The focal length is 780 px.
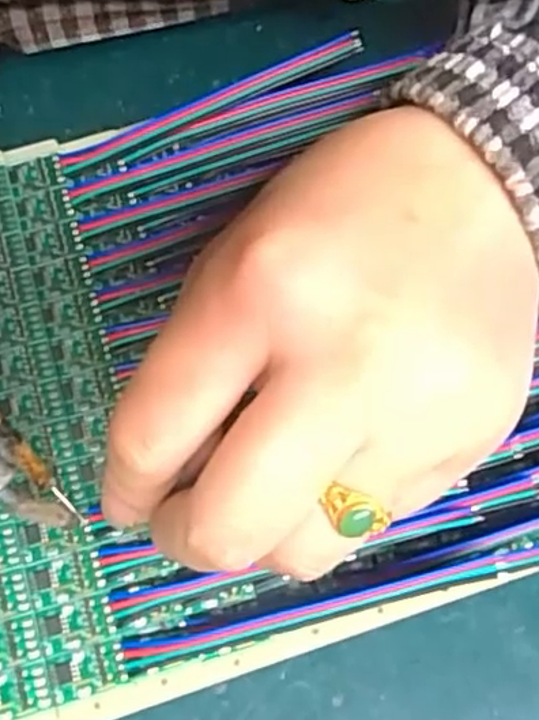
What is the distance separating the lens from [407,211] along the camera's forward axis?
158 millimetres

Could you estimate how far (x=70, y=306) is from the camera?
0.228 metres

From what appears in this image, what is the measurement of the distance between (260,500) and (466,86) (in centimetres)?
10.2

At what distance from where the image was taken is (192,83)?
0.271m

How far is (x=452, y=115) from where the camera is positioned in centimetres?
17.6

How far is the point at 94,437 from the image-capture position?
21.6 centimetres

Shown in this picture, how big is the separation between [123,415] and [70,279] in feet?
0.280

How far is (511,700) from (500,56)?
16.3 cm

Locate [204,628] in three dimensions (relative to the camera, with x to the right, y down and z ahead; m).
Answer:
(-0.017, 0.071, 0.203)

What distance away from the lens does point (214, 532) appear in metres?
0.151

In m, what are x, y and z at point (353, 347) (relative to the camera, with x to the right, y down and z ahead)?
(0.014, -0.002, 0.139)

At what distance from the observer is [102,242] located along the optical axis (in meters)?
0.238

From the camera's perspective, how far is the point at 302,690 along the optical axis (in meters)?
0.212

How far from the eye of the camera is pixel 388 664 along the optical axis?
0.704ft

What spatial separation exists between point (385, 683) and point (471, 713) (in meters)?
0.024

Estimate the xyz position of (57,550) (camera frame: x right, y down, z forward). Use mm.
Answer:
(-56, 51, 204)
